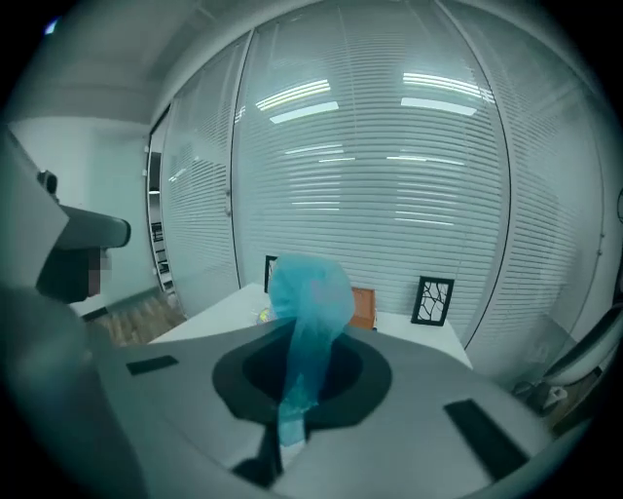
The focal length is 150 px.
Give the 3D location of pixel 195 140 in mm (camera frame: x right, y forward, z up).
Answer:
(-739, 682, 674)

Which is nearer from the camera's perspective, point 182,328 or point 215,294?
point 182,328

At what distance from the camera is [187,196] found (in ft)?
2.589

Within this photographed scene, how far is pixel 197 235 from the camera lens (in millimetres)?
803

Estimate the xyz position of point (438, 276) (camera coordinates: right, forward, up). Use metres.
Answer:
(0.402, 0.370, -0.096)

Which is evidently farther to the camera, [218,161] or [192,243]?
[192,243]

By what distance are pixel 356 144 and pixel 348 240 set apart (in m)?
0.301

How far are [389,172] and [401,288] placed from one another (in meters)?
0.361

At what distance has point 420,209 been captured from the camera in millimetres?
361

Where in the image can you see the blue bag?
[309, 292]

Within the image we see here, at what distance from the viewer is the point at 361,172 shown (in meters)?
0.404

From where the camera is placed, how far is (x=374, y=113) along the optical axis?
13.52 inches

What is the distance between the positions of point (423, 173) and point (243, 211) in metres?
0.677

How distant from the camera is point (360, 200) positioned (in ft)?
1.387

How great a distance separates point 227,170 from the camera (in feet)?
1.912

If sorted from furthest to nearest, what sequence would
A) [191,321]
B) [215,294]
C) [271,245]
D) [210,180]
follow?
1. [215,294]
2. [210,180]
3. [271,245]
4. [191,321]

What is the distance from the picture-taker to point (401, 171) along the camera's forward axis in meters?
0.359

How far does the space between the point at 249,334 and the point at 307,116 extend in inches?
24.18
